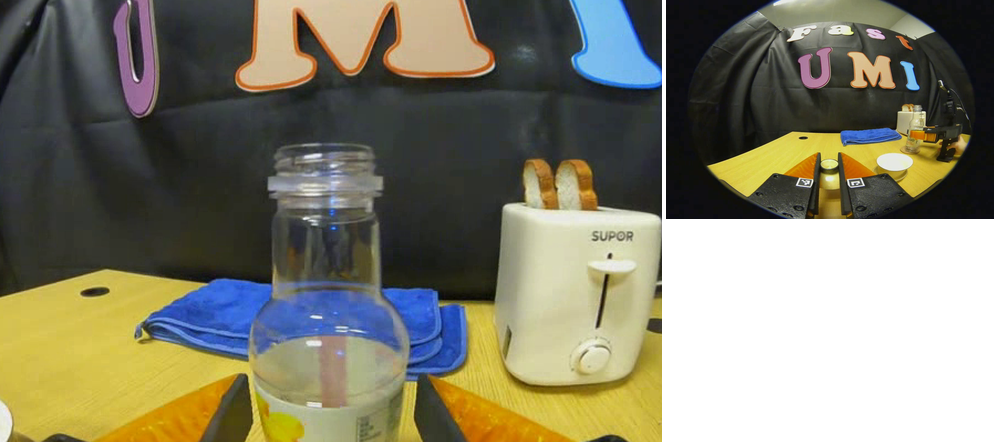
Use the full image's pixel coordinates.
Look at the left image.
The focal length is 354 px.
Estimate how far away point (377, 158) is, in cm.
46.1
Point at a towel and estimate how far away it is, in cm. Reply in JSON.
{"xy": [223, 314], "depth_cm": 40.4}
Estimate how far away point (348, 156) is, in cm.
11.3
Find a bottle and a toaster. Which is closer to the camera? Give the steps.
Bottle: pixel (329, 354), depth ≈ 10.7 cm
Toaster: pixel (574, 293), depth ≈ 21.7 cm
Compare the depths: 10.7 < 21.7
Closer: bottle
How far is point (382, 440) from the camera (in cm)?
11.6
